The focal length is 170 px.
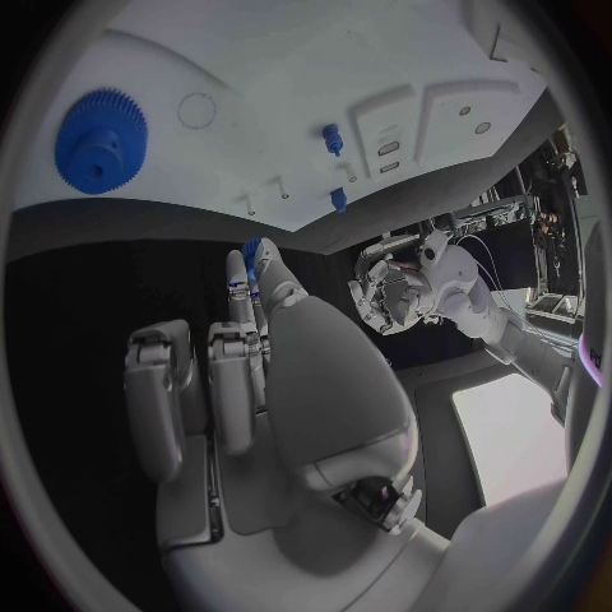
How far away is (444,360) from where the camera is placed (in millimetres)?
2603

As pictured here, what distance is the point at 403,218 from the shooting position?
44.7 cm

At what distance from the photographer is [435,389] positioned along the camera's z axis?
6.907 ft

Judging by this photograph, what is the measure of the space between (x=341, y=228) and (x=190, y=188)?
368 millimetres

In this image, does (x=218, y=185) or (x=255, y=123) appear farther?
(x=218, y=185)

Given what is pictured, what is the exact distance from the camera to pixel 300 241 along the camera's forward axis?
0.43 metres

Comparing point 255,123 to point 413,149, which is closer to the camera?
point 255,123

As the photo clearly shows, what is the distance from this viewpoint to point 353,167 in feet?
0.57

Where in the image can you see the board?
(255, 77)

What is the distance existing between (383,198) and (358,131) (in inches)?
8.23

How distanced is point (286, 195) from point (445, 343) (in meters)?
3.71

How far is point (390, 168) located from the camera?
171mm

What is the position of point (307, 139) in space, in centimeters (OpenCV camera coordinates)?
(0.5, -11.3, 12.0)

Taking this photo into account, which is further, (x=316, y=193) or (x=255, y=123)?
(x=316, y=193)

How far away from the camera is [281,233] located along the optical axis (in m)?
0.34

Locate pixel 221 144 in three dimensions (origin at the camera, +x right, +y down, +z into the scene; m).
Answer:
(-0.059, -0.094, 0.097)

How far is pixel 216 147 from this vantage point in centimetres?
9.7

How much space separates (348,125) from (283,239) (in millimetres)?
269
